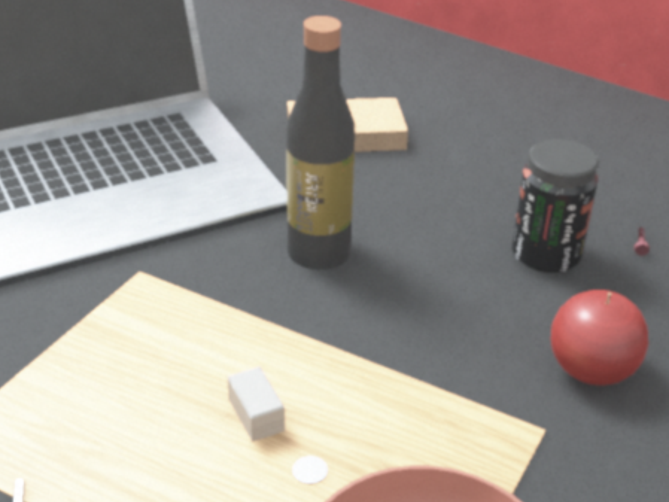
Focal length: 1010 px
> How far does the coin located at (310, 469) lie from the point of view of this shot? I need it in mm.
Close to 748 millimeters.
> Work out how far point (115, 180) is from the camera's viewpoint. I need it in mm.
Point (115, 180) sits about 1033 millimeters away.
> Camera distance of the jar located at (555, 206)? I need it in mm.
Its depth is about 897 millimeters.
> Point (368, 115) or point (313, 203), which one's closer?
Point (313, 203), I think.
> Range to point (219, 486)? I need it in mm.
Its depth is about 737 millimeters.
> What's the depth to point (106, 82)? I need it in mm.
Maybe 1124 millimeters.
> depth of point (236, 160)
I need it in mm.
It's about 1072 millimeters away.
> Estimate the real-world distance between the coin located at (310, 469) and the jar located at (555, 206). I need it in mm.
The distance is about 330 millimeters.
